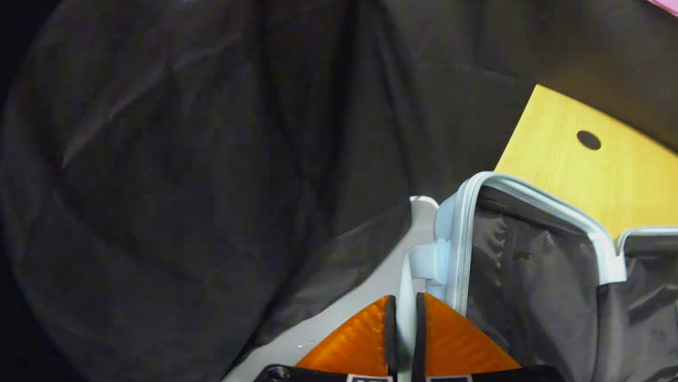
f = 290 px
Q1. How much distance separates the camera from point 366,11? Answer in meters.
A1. 0.475 meters

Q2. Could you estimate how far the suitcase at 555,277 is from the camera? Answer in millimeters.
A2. 212 millimeters

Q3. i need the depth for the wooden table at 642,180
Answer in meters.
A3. 0.272 meters

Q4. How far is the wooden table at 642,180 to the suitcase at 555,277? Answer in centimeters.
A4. 32.9 centimeters

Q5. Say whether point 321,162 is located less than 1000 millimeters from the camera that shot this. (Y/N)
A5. Y

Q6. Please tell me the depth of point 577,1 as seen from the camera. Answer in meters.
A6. 0.244 meters

